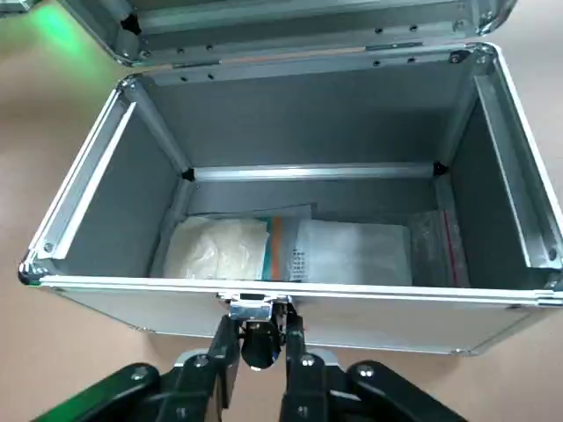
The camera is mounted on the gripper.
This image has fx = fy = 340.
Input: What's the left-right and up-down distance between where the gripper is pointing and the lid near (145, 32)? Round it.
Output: 9 centimeters to the left, 17 centimeters up
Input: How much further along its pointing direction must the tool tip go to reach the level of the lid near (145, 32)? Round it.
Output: 10 centimeters
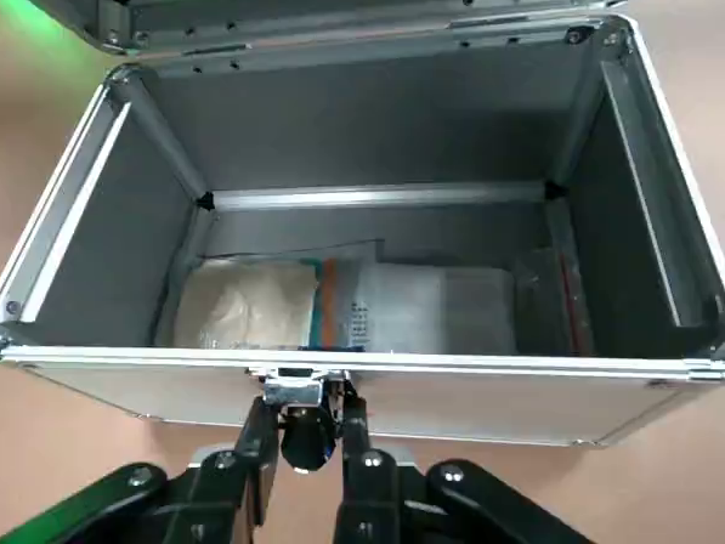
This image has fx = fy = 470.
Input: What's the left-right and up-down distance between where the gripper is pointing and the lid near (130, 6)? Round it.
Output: 10 centimeters to the left, 17 centimeters up
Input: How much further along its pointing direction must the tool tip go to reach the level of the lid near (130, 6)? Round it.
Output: 10 centimeters
